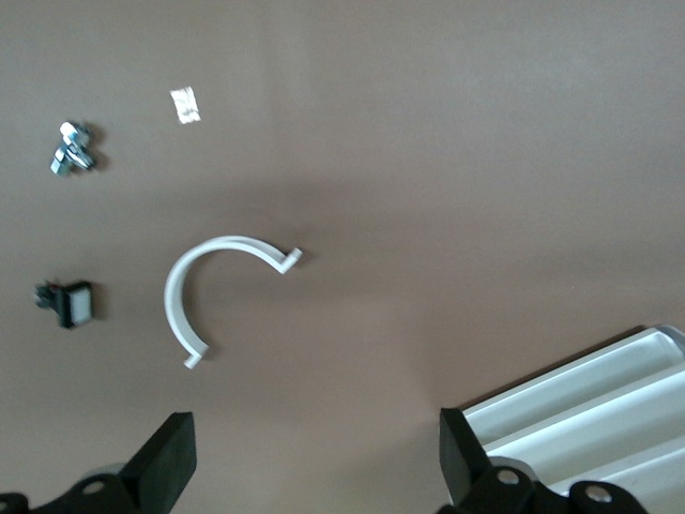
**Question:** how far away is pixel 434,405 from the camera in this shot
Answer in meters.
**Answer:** Close to 0.511 meters.

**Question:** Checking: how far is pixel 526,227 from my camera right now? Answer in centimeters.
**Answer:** It's roughly 43.8 centimeters from the lens.

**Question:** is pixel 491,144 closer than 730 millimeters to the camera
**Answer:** Yes.

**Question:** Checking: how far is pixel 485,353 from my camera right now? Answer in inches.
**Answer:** Roughly 19.1 inches from the viewpoint.

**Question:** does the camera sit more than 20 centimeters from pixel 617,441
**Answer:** Yes.

